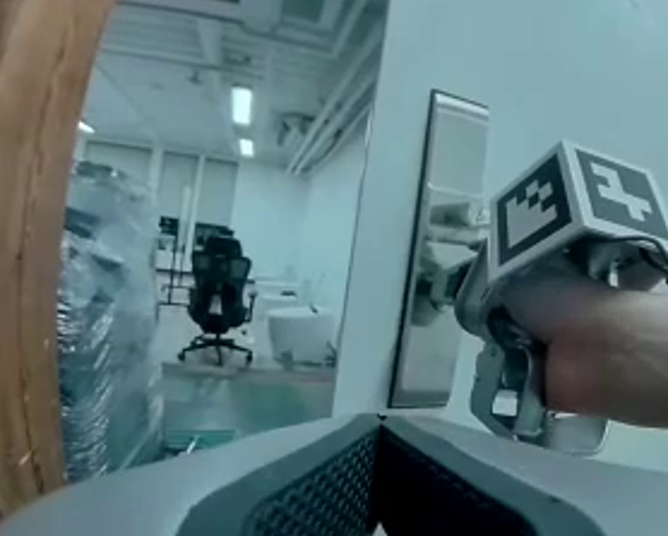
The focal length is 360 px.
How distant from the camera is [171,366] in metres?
2.561

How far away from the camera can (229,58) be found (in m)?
2.710

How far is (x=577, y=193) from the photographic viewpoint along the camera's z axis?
15.0 cm

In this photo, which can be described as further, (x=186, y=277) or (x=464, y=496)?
(x=186, y=277)

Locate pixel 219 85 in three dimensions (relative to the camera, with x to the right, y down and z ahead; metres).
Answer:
(-1.067, -1.642, 3.028)

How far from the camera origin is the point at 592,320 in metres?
0.153

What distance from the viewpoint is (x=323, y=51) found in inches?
95.12

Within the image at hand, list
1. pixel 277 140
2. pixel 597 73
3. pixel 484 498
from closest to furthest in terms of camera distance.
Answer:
pixel 484 498 < pixel 597 73 < pixel 277 140

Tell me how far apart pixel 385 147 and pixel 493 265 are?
0.570ft

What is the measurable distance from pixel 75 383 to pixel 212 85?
3.092m

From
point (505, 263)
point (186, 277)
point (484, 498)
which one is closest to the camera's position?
point (484, 498)

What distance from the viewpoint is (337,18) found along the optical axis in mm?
2045

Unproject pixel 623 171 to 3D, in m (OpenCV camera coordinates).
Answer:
(0.162, -0.053, 0.162)

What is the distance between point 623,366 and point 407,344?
0.217m

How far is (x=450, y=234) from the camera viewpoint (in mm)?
336

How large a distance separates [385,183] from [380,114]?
0.066 metres

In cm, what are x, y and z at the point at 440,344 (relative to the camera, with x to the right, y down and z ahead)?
(10.6, 7.9, 35.2)

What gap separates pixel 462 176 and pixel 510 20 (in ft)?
0.679

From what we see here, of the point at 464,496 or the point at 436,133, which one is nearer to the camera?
the point at 464,496

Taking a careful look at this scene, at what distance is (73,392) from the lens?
0.668m

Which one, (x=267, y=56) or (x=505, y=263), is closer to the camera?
(x=505, y=263)

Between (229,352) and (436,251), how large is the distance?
2.959 m

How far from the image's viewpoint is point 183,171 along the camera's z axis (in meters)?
3.800
